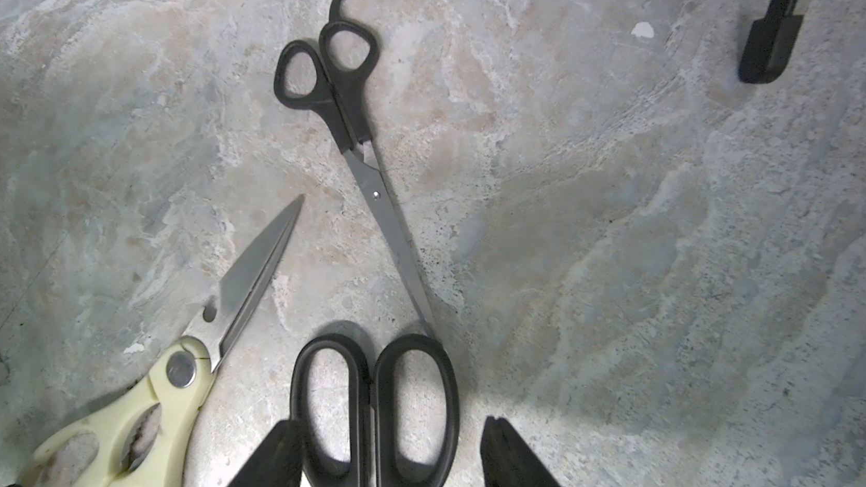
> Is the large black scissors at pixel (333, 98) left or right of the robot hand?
My answer: left.
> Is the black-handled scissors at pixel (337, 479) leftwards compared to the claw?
Yes.
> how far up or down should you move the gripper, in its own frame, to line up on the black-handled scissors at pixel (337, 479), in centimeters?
It's 6.2 centimeters down.
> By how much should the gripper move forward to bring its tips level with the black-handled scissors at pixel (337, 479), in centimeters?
About 2.6 centimeters.
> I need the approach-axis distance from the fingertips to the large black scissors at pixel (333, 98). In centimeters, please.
Still 11.2 centimeters.
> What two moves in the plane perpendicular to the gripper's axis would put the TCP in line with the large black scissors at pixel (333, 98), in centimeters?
Shift 2.5 centimeters left and 6.9 centimeters up.
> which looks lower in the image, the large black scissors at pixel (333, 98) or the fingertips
In the image, the fingertips appear lower than the large black scissors at pixel (333, 98).
